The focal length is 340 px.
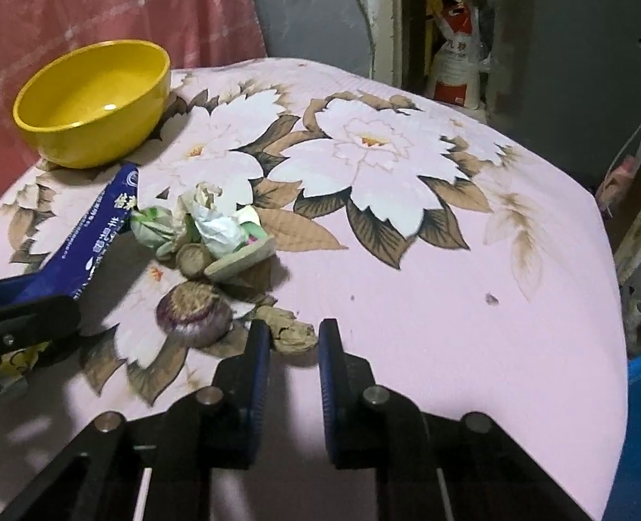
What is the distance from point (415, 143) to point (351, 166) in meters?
0.043

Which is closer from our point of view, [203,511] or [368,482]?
[203,511]

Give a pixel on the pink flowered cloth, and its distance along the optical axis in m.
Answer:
(460, 295), 0.141 m

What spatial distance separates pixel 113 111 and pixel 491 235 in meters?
0.238

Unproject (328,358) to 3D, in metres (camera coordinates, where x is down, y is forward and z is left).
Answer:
(0.029, 0.095, -0.003)

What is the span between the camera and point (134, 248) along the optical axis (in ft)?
0.565

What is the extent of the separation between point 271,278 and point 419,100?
18.4cm

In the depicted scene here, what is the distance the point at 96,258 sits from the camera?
130mm

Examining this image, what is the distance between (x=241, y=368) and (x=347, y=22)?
0.612 meters

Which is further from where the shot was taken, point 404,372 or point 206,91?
point 206,91

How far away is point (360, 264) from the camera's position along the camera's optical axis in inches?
6.26

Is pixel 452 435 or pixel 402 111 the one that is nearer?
pixel 452 435

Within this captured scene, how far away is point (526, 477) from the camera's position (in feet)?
0.162

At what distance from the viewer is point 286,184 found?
187mm

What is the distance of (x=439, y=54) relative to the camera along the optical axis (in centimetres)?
117.7

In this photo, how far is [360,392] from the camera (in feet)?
0.266

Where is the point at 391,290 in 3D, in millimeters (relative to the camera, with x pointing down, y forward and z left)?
(13, 149, -32)

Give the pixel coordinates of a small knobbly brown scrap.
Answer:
[291,330]

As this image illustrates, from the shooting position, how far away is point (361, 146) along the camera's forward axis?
18.9 centimetres
